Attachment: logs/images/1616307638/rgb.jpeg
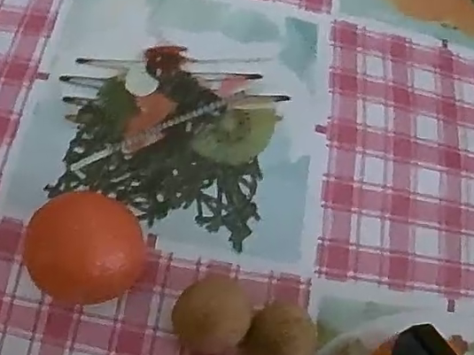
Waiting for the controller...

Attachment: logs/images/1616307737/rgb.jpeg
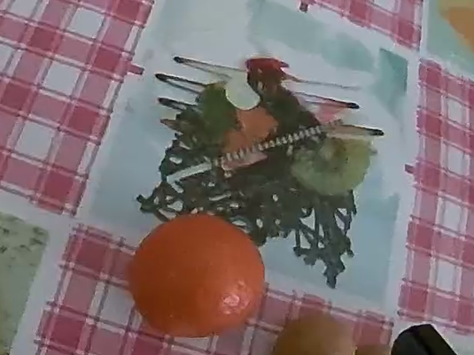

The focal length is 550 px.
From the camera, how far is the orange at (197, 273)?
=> That's 14.4 cm.
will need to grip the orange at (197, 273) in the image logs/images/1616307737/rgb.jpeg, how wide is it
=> My estimate is 3.8 cm.
